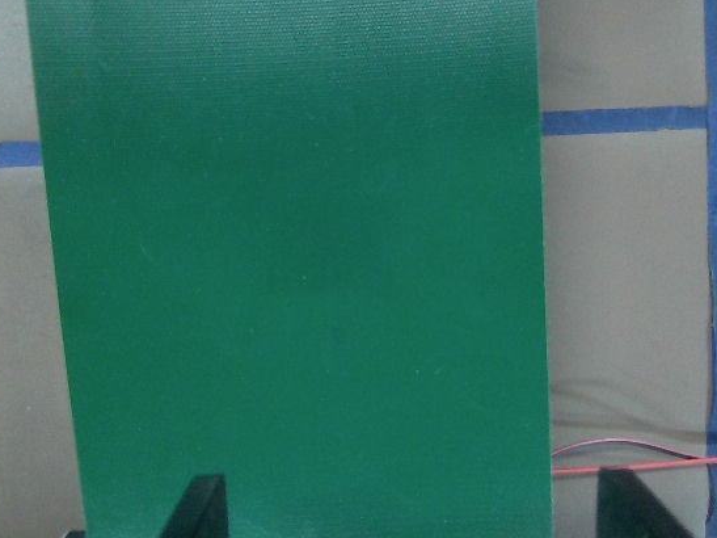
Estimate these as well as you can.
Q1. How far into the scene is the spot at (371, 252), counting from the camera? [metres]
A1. 0.185 metres

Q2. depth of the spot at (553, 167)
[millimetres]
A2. 256 millimetres

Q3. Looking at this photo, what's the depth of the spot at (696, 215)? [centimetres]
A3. 25.9 centimetres

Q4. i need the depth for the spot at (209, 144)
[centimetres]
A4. 18.0 centimetres

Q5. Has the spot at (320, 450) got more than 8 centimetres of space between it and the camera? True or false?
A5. true

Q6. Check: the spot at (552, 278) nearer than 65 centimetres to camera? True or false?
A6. true

